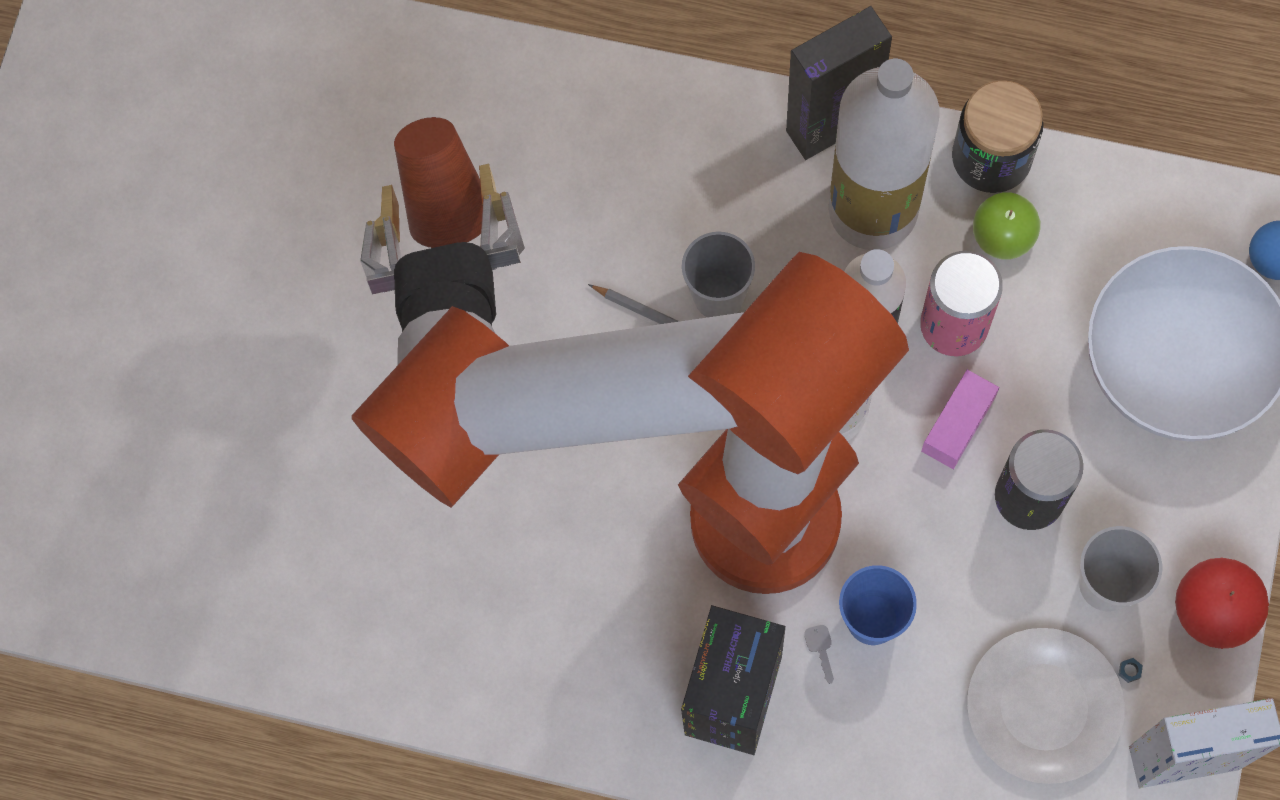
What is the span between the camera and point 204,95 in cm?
228.4

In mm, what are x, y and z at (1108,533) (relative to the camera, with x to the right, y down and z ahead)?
(422, 120, 2046)

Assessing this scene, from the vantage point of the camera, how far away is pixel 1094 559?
2.100 meters

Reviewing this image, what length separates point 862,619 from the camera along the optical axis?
2104 millimetres

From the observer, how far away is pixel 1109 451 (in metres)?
2.144

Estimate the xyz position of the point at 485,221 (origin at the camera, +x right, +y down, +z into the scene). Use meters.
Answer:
(-0.130, -0.150, 1.911)

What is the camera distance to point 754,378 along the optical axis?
1.556m

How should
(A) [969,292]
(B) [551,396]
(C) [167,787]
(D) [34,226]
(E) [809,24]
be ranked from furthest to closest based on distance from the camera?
(E) [809,24] > (C) [167,787] > (D) [34,226] > (A) [969,292] > (B) [551,396]

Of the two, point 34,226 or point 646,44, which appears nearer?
point 34,226

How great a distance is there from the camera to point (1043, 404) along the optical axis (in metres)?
2.159

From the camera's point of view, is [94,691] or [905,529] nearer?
[905,529]

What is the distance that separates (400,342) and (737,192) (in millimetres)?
535

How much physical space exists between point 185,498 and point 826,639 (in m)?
0.623

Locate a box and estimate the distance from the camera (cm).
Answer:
[732, 680], 193.5 cm

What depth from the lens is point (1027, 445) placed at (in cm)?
202.3

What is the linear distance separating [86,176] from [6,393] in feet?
0.766

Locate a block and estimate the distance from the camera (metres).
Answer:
(960, 419), 2.122 metres

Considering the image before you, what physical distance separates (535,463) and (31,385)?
1.636 feet

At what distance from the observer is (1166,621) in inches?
82.53
